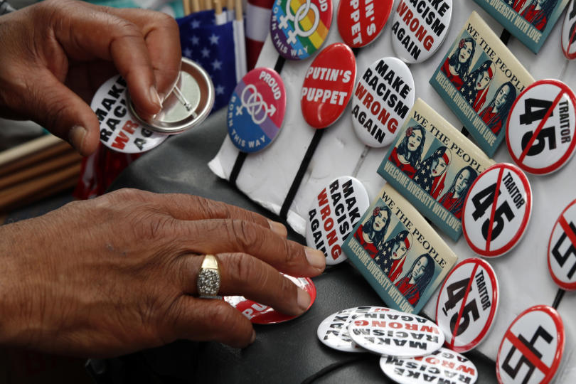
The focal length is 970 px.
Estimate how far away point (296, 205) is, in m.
0.697
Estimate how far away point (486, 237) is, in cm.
57.3
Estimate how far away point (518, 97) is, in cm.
57.7
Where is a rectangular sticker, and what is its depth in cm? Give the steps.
Position in the image: (480, 82)
Endpoints: (471, 14), (490, 156)
Size in pixels = √((490 − 471)² + (156 − 14)²) = 143 px
Physical size ≈ 8.8 cm
Depth = focal length × physical size ÷ size in pixels = 970 × 8.8 ÷ 143 = 59.7 cm
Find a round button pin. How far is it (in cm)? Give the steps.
Position in the image: (544, 126)
Endpoints: (532, 173), (555, 80)
Size in pixels = √((555 − 532)² + (173 − 80)²) = 96 px
Physical size ≈ 5.5 cm
Depth = focal length × physical size ÷ size in pixels = 970 × 5.5 ÷ 96 = 55.6 cm
